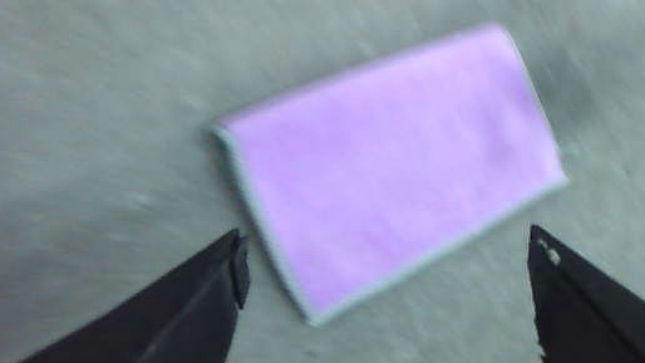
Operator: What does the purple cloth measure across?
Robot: ~13.4cm
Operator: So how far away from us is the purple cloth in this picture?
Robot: ~37.0cm
